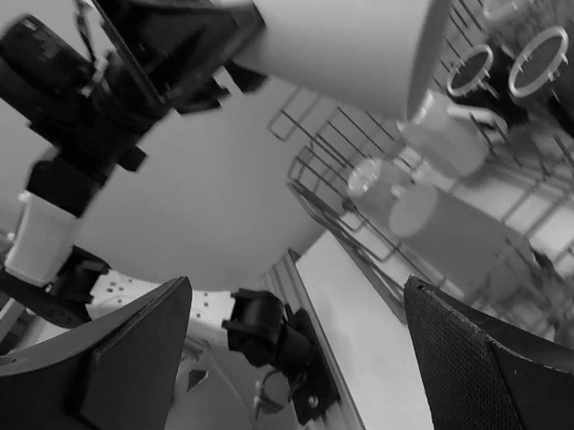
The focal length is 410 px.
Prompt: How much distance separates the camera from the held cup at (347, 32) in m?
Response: 0.214 metres

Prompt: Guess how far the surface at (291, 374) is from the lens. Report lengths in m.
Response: 0.585 metres

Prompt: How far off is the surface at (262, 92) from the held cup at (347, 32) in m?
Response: 0.527 metres

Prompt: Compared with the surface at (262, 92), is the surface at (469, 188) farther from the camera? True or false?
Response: false

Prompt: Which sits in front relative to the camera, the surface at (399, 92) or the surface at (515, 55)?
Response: the surface at (399, 92)

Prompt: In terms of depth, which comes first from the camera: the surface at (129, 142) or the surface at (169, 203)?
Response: the surface at (129, 142)

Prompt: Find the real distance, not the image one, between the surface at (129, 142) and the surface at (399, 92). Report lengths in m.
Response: 0.233 metres

